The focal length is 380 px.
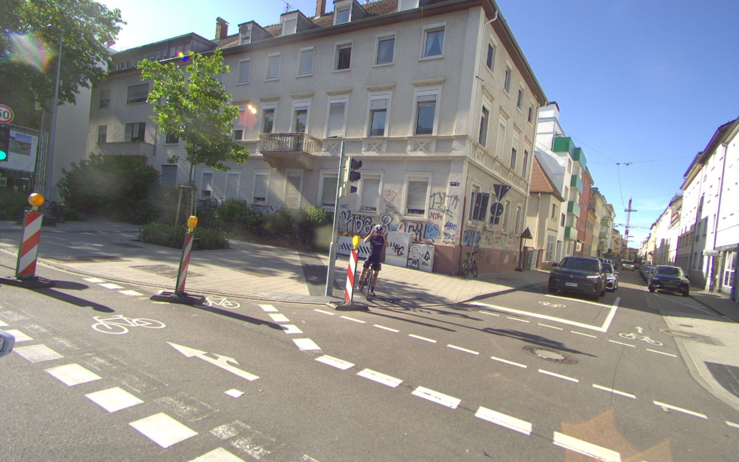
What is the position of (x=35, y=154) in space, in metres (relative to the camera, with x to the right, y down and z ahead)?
(-14.44, -3.58, 16.37)

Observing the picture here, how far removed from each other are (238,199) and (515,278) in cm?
1718

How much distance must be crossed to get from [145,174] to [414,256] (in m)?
17.0

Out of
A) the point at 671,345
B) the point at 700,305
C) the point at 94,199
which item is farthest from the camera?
the point at 94,199

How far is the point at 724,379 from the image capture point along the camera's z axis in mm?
6100

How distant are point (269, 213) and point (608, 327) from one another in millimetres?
18025

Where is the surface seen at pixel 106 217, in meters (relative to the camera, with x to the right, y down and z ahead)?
(-16.93, -1.47, 24.31)

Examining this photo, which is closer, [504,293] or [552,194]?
[504,293]

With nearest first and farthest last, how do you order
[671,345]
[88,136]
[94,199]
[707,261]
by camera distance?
[671,345] → [94,199] → [707,261] → [88,136]

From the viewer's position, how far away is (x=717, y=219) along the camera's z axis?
96.6 feet

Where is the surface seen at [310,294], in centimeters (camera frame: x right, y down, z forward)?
(-142, 119, 886)

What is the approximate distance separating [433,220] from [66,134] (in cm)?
4153

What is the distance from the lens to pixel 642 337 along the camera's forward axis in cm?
895

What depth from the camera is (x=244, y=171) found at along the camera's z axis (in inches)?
936

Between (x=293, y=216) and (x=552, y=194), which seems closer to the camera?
(x=293, y=216)

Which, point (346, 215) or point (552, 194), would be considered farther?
point (552, 194)

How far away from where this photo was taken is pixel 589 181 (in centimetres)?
5665

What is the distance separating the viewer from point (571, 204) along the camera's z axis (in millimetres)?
41754

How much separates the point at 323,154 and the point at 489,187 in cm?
904

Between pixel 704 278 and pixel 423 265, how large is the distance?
2952 centimetres

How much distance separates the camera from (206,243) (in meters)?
14.4

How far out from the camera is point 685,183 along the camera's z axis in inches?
1974

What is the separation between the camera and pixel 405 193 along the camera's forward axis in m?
18.1
